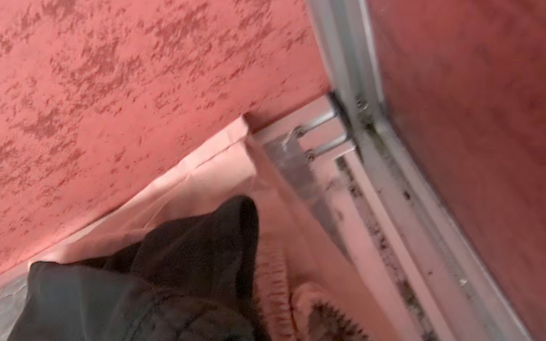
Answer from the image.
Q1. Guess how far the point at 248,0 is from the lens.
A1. 12.0 inches

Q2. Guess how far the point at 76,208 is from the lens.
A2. 15.5 inches

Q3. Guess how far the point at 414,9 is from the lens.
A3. 8.7 inches

